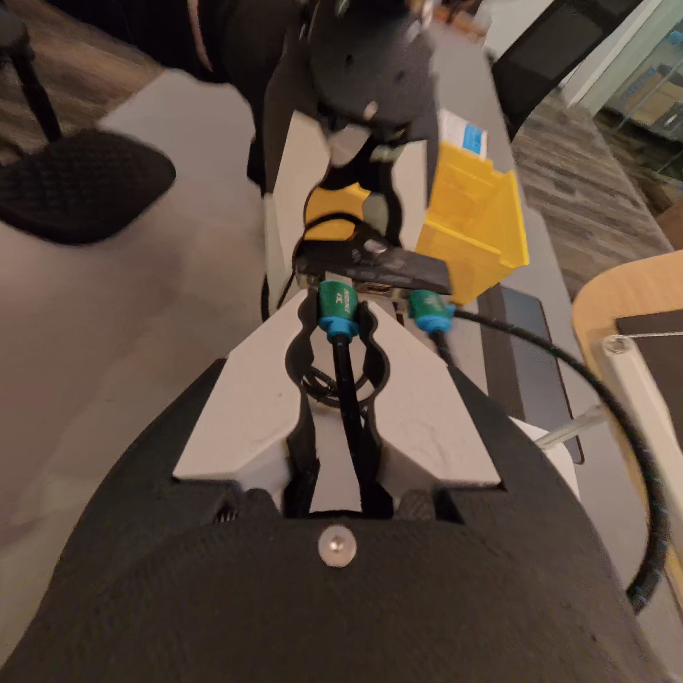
The depth of the plugged-in connector at x=426, y=307 is 6.2 inches.
From the lens, the switch at x=386, y=267 is about 7.0 inches away.
The camera is separated from the yellow bin at x=478, y=219 by 19.6 inches.
The distance from the camera to pixel x=95, y=294 comes out to 11.7 inches.
